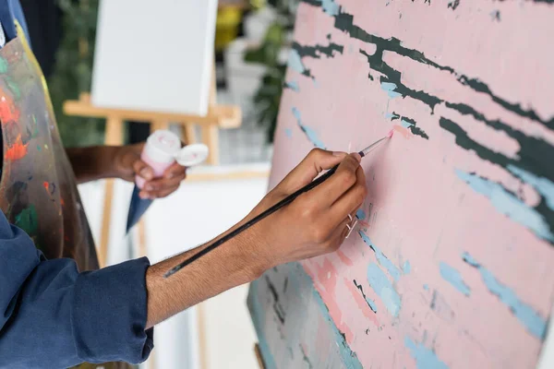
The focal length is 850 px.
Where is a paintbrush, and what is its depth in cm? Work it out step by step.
Pixel: (269, 210)
Opposite edges: (163, 275), (392, 131)
Size in pixels = sqrt((392 - 163)^2 + (275 - 131)^2) = 271 px
Real size ≈ 27.0 cm
Distance = focal length * real size / size in pixels = 850 * 27.0 / 271 = 84.7 cm
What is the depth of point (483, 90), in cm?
73.9
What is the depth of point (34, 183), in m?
1.05
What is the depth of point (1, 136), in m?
0.99
